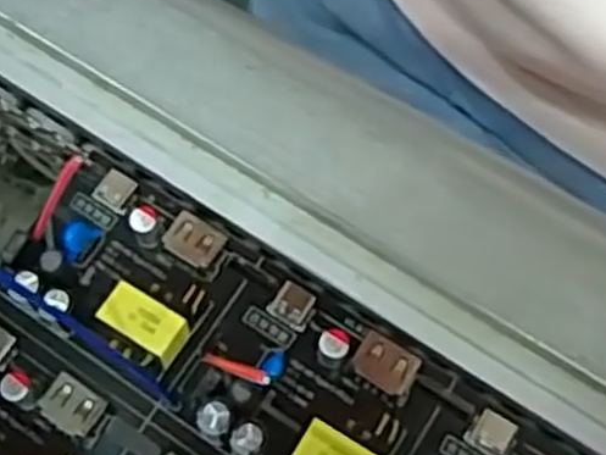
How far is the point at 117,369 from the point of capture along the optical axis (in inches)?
8.37

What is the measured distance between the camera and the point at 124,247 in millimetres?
223

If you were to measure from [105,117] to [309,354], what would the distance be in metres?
0.076

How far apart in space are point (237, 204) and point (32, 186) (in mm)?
146

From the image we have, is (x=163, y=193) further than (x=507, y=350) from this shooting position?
Yes

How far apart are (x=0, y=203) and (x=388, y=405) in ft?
0.619

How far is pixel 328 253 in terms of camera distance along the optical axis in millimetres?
216

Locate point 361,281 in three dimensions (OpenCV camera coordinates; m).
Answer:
(0.013, 0.012, 0.214)

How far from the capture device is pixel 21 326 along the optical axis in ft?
0.705

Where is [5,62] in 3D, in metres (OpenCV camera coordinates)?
(-0.078, -0.043, 0.238)

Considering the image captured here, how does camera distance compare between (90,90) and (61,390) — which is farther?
(90,90)

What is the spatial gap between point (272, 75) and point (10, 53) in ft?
0.231

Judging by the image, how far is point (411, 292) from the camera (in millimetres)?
213

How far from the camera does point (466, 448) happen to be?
0.680 ft

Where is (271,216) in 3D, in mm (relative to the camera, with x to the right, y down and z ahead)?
(-8, -3, 219)

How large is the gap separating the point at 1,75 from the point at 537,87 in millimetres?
185

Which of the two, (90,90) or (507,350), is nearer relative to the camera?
(507,350)

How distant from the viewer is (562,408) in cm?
20.5

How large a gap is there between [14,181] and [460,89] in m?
0.174

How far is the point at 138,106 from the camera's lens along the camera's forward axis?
227 mm

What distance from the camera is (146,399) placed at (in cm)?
21.0
